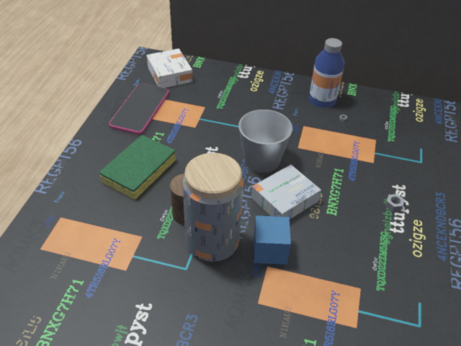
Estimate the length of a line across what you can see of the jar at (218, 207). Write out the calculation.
Physical size: about 7.8 cm
Edges: (184, 207), (241, 207)
Size in the image = 241 - 184 = 57 px
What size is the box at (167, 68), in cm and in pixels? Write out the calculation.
Physical size: about 7.9 cm
Edges: (150, 72), (188, 64)
Size in the image = sqrt((188 - 150)^2 + (72 - 64)^2) = 39 px
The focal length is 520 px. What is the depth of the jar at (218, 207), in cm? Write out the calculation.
Depth = focal length * physical size / size in the image = 520 * 7.8 / 57 = 71.2 cm
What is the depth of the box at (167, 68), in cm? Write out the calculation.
Depth = focal length * physical size / size in the image = 520 * 7.9 / 39 = 105.3 cm
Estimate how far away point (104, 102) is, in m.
1.025
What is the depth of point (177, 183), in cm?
78.6
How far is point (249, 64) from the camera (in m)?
1.406
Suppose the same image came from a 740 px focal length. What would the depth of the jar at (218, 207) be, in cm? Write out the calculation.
Depth = focal length * physical size / size in the image = 740 * 7.8 / 57 = 101.3 cm
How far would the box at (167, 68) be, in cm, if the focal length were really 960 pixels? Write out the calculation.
Depth = focal length * physical size / size in the image = 960 * 7.9 / 39 = 194.5 cm
